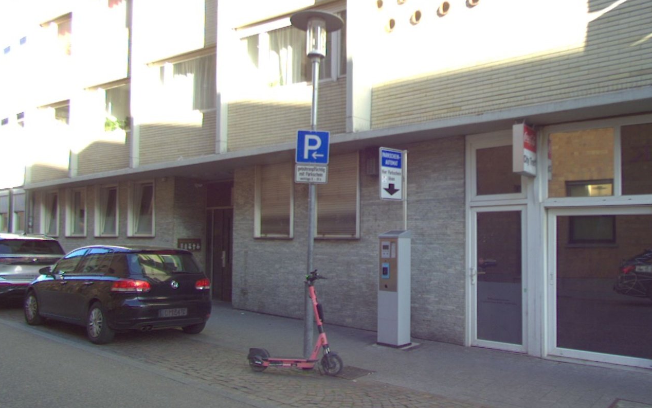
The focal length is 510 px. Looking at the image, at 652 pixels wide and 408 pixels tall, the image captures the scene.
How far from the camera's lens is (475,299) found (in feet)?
23.5

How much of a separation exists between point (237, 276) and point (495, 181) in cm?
643

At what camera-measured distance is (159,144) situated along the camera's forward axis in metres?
12.9

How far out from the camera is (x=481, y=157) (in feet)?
24.1

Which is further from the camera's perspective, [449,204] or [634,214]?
[449,204]

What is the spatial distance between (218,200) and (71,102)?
6.20 metres

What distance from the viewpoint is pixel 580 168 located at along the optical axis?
6440mm

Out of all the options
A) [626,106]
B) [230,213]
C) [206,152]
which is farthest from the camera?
[230,213]

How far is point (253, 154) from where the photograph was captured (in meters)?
10.00

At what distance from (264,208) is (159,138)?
364cm

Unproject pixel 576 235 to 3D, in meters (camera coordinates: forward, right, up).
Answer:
(6.40, 3.28, -0.40)

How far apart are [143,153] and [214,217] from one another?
2809 mm

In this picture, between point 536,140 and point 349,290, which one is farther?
point 349,290

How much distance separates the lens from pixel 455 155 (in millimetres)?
7490

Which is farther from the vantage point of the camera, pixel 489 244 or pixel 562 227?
pixel 489 244

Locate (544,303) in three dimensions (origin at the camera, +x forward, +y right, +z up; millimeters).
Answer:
(6443, 2863, -1270)

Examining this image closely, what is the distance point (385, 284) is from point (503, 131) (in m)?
3.01

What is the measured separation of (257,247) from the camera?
11.0 metres

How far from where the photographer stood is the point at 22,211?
19.5 meters

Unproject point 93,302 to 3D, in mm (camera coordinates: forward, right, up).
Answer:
(8248, -3515, -1476)

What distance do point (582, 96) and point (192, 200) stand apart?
10174mm

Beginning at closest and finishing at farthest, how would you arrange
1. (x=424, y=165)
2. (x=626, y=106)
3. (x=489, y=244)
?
1. (x=626, y=106)
2. (x=489, y=244)
3. (x=424, y=165)

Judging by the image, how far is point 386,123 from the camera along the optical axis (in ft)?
27.0
